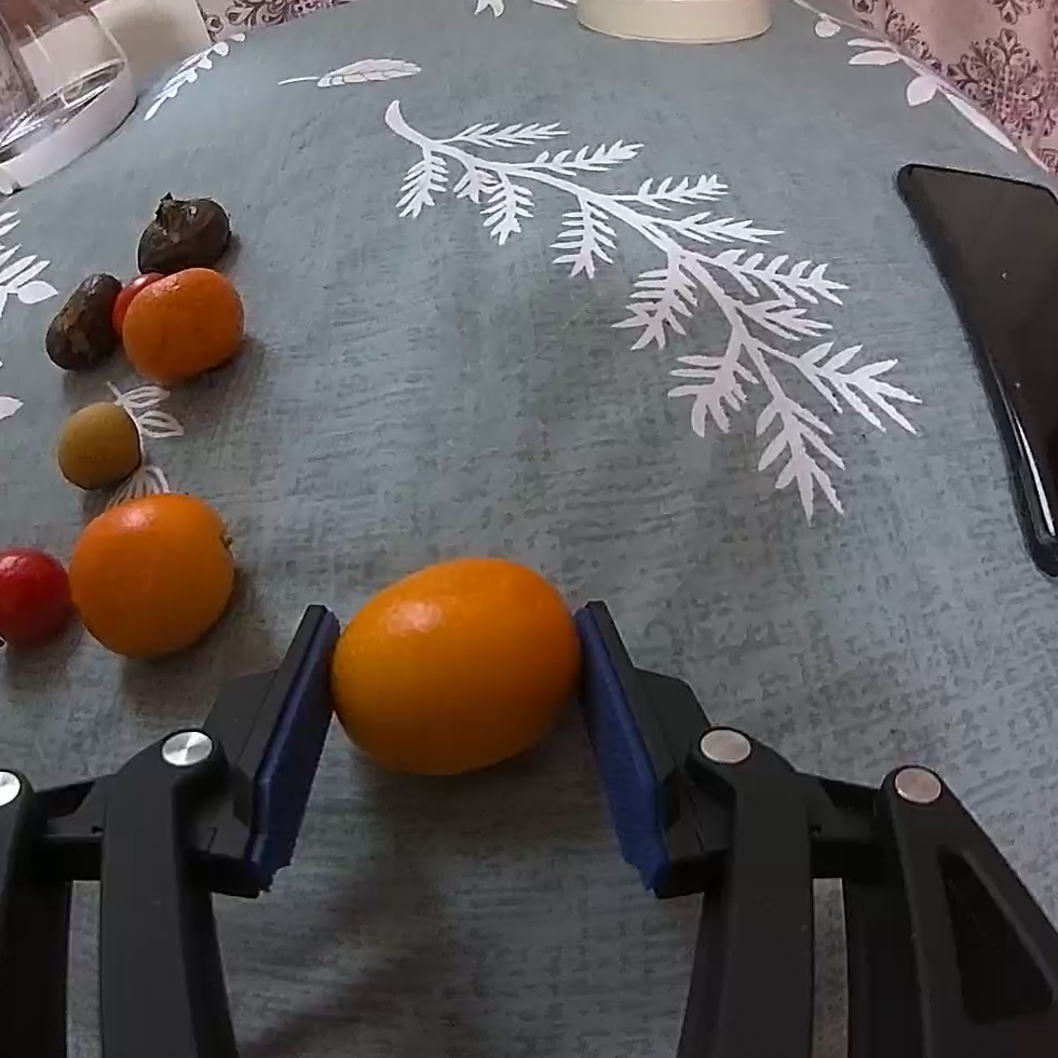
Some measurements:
**Would you mind estimating how wide the oval orange fruit seen at (x=452, y=672) is (mm)? Leave out the unit.**
42

**Q: distance between the oval orange fruit seen at (x=452, y=672) and the small red fruit seen at (x=21, y=594) (mm)? Leave out the unit.**
124

**Which of the oval orange fruit seen at (x=452, y=672) and the small red fruit seen at (x=21, y=594) is the camera farther from?**
small red fruit

